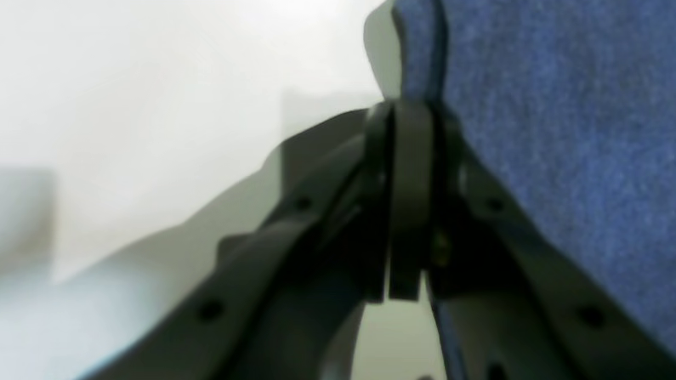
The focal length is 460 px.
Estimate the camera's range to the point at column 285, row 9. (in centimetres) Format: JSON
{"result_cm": 11.5}
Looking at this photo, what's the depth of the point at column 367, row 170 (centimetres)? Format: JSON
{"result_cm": 9.3}
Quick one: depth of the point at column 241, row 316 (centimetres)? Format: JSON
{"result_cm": 6.5}
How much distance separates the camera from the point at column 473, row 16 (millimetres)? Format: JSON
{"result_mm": 117}
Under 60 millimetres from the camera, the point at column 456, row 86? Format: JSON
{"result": false}
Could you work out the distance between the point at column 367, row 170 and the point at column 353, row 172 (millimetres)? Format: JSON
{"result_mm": 3}
